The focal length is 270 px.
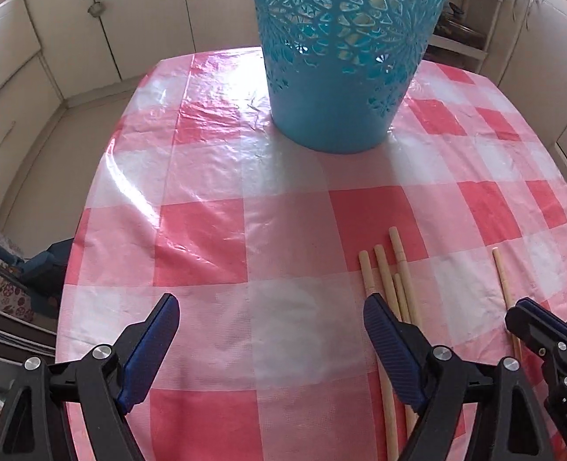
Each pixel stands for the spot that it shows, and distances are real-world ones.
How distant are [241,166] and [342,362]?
139mm

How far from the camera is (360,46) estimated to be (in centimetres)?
11.2

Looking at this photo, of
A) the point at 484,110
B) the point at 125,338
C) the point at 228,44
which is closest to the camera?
the point at 125,338

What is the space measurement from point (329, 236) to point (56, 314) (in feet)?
2.19

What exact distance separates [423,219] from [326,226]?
0.07 m

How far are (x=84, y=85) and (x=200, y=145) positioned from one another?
125.7 cm

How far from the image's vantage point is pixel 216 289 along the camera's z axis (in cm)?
14.0

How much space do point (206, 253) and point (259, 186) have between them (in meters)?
0.06

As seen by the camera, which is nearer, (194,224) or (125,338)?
(125,338)

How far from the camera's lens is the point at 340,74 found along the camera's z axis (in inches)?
5.16

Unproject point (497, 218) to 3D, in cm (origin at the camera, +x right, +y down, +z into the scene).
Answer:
(17.3, -0.9, 16.8)

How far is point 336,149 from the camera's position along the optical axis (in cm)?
18.9

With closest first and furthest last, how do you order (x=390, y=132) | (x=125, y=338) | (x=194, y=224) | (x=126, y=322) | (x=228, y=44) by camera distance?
(x=125, y=338), (x=126, y=322), (x=194, y=224), (x=390, y=132), (x=228, y=44)

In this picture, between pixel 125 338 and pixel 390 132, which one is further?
pixel 390 132

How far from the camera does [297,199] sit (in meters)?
0.17

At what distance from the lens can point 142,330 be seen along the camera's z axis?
0.270 feet

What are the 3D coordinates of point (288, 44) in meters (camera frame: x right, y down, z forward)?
(0.004, -0.105, 0.128)

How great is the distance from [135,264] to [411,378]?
0.15 m

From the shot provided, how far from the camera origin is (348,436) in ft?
0.34

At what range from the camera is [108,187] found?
16.8 cm

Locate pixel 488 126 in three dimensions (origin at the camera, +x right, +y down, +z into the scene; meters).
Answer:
(0.238, -0.117, 0.228)

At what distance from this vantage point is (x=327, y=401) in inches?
4.41

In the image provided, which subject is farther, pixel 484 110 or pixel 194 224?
pixel 484 110
